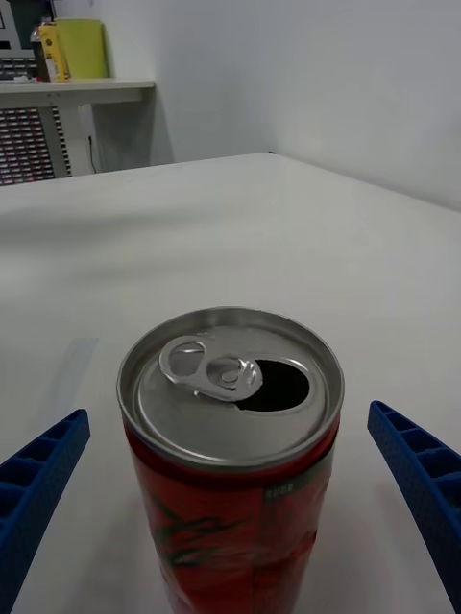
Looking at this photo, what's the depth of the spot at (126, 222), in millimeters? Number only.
466

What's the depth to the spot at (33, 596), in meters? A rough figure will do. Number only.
0.14

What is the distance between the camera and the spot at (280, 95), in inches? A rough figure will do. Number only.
30

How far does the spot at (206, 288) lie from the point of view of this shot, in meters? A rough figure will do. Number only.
0.33

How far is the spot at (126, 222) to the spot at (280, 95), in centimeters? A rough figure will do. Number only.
49

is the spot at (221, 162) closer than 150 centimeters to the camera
Yes

